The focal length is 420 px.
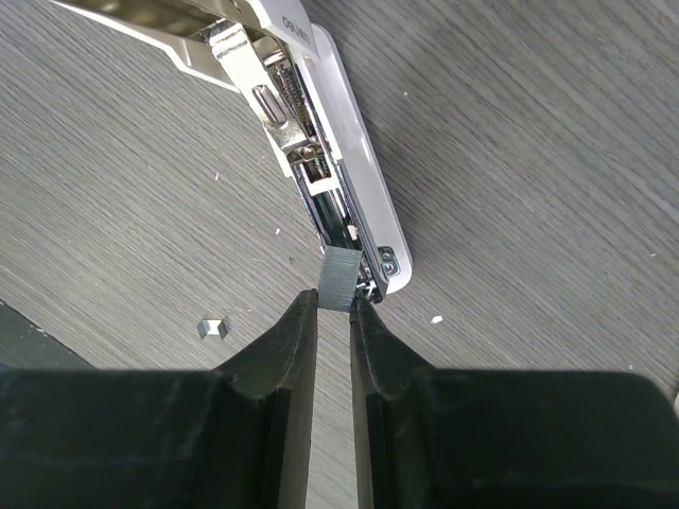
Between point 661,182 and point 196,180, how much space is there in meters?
0.175

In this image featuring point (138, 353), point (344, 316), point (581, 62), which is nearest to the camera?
point (581, 62)

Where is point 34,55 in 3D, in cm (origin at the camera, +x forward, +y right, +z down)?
(17.1, -12.8, -8.3)

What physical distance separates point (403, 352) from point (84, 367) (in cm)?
25.9

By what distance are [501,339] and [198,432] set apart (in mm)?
169

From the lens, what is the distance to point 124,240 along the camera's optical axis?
0.680ft

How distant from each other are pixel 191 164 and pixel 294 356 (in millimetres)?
120

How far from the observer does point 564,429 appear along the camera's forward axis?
31mm

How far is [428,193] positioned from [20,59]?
0.586ft

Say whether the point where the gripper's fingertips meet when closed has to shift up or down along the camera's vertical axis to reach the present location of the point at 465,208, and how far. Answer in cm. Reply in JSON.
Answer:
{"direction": "up", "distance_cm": 3.5}

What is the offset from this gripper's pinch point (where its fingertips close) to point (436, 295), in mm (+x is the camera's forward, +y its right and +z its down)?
(29, 44, 0)

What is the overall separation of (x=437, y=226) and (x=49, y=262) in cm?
21.1

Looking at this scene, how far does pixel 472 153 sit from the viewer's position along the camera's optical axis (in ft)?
0.482

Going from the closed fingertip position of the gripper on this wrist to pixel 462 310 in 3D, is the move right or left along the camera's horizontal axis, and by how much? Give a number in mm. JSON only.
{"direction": "right", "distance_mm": 55}

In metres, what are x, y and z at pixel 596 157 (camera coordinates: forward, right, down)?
(0.138, 0.086, -0.032)

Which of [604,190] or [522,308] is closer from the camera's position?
[604,190]

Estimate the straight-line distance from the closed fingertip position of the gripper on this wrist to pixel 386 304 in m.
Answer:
0.044

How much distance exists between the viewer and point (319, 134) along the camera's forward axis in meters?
0.125

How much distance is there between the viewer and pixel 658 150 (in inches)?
5.21

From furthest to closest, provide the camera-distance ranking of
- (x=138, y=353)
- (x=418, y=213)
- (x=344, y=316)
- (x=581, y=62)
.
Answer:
1. (x=138, y=353)
2. (x=344, y=316)
3. (x=418, y=213)
4. (x=581, y=62)

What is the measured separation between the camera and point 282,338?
0.100m

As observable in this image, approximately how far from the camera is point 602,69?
0.126 meters

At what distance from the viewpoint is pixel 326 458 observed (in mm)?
251

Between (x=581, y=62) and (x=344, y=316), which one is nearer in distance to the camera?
(x=581, y=62)

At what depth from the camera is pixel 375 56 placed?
0.459 ft

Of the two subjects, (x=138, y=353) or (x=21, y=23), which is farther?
(x=138, y=353)

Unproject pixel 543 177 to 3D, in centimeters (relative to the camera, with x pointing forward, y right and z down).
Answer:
(14.5, 7.1, -2.7)
